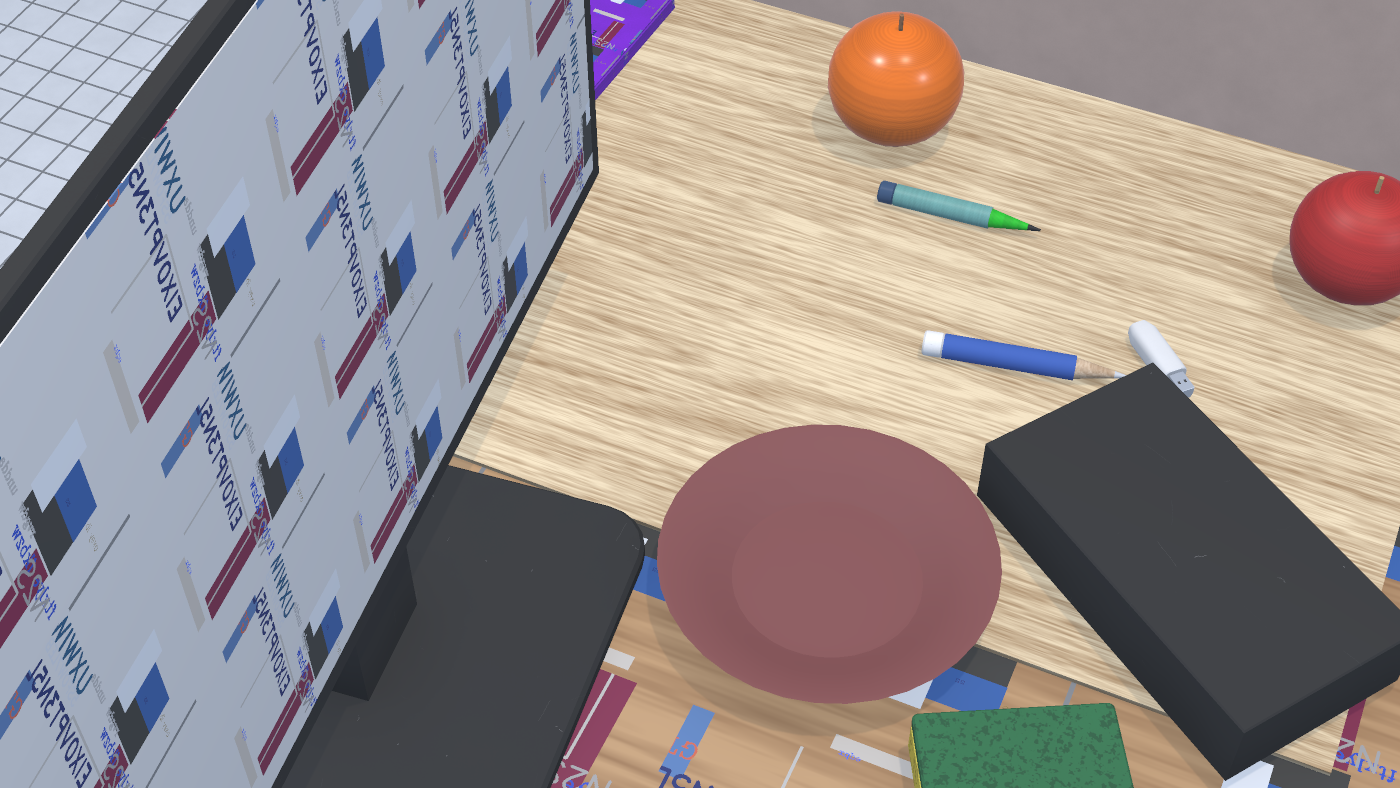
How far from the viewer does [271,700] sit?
74.4cm

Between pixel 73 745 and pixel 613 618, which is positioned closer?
pixel 73 745

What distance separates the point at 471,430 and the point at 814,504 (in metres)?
0.177

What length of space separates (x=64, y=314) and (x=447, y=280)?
29.8 cm

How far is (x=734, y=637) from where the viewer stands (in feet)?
2.954

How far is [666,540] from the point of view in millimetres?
925

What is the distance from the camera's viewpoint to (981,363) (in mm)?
1018

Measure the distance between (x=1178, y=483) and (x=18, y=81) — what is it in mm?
1861

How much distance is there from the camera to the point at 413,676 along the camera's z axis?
89.1 centimetres

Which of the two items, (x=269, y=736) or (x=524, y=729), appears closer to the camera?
(x=269, y=736)

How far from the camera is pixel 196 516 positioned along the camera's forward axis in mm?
644

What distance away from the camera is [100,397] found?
565 millimetres

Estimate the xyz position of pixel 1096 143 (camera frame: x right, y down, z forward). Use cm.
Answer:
(22.7, -14.4, 113.5)

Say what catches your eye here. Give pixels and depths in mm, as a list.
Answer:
- box [1193, 567]: 889 mm
- plug [1159, 354]: 1012 mm

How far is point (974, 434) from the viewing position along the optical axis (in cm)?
99.3

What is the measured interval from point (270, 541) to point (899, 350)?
41.9 centimetres

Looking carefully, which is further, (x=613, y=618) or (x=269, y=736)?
(x=613, y=618)

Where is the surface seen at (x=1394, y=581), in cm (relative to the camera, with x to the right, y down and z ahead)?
(32.9, 8.9, 93.7)
